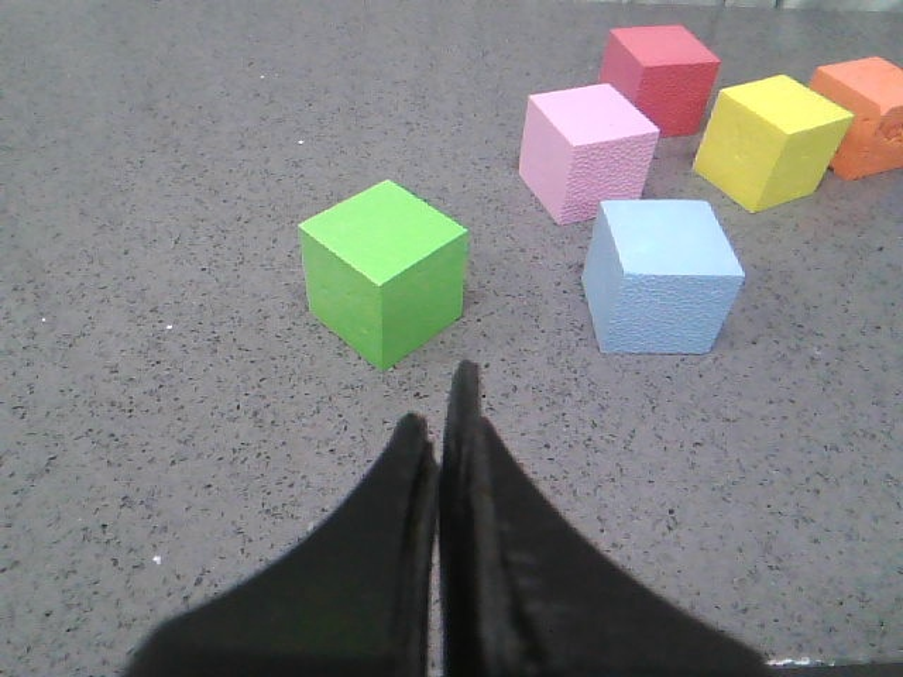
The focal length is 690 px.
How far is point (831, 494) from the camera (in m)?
0.318
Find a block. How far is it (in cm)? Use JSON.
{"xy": [384, 254], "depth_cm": 32.5}
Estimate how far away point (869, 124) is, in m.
0.472
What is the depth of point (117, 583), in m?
0.273
